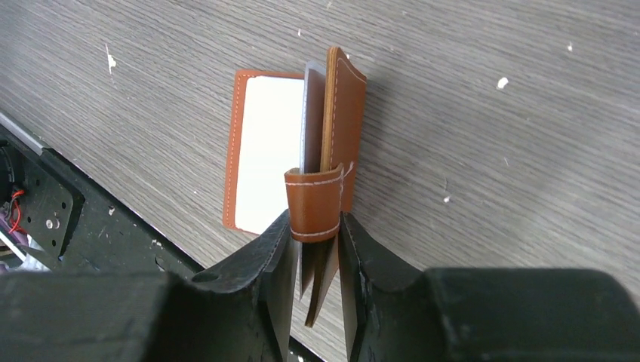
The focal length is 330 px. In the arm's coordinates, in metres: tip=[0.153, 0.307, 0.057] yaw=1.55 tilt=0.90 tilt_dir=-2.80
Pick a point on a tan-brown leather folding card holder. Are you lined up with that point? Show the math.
Tan-brown leather folding card holder: pixel (314, 188)
Where the gripper would land if lowered straight down: (349, 207)
Offset right in the image ≈ 0.014 m (measured parallel to the ground, though from here the point appears left of the landing spot)
Offset up in the image ≈ 0.016 m
Image right, in the arm's axes = (cos(yaw), sin(yaw)) = (cos(1.55), sin(1.55)) = (0.021, 1.000)
Image up, in the arm's axes = (-sin(yaw), cos(yaw)) = (-1.000, 0.021)
Move = offset right × image right + offset up × image up = 0.014 × (0.021, 1.000) + 0.016 × (-1.000, 0.021) = (-0.016, 0.014) m
New position = tip + move = (0.153, 0.307) + (-0.016, 0.014) = (0.137, 0.321) m
Distance to move = √((-0.016)² + 0.014²) = 0.021 m
Lined up (within 0.02 m)? 0.021 ≥ 0.02, so no
